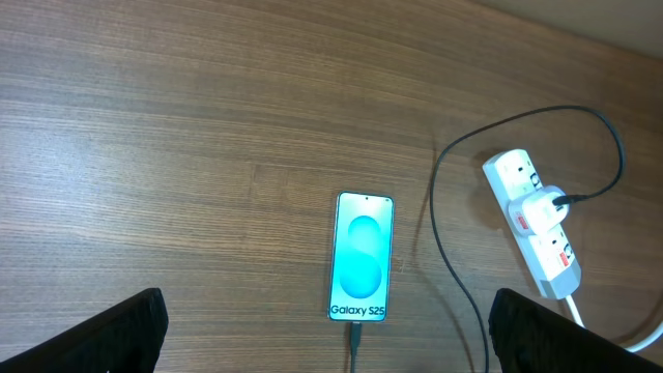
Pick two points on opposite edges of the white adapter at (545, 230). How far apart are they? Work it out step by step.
True size: about 20.7 cm
Opposite edges: (509, 151), (573, 291)
Apparent size = sqrt((573 - 509)^2 + (291 - 151)^2) = 154 px
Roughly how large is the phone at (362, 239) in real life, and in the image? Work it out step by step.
True size: about 14.5 cm
Opposite edges: (357, 321), (366, 195)
Apparent size = sqrt((366 - 357)^2 + (321 - 195)^2) = 126 px
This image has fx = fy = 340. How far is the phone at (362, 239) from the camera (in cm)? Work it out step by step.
Depth = focal length * true size / apparent size = 340 * 14.5 / 126 = 39.1 cm
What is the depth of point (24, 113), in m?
0.33
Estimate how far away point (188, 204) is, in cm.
35.6
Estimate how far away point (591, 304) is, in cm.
48.3
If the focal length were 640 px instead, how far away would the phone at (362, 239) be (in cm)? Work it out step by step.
Depth = focal length * true size / apparent size = 640 * 14.5 / 126 = 73.7 cm
